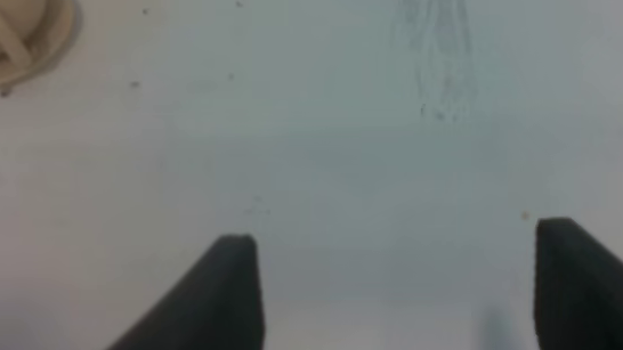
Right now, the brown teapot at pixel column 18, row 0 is 14 inches from the gripper tips.
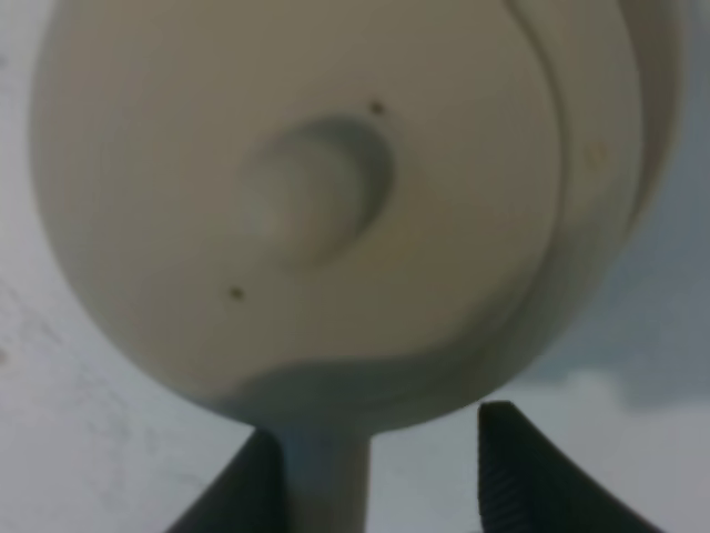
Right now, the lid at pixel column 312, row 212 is 2 inches from the gripper tips.
